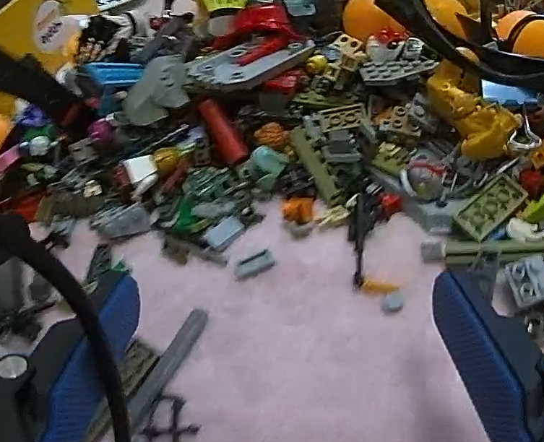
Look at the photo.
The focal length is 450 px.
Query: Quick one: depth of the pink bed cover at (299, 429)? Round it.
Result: I'd say 14 centimetres.
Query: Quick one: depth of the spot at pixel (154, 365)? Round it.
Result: I'd say 17 centimetres.
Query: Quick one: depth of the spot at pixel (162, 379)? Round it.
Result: I'd say 16 centimetres.
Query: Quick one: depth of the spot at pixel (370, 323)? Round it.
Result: I'd say 16 centimetres.
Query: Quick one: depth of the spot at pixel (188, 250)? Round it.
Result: I'd say 20 centimetres.
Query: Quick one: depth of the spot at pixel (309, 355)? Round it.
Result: I'd say 16 centimetres.
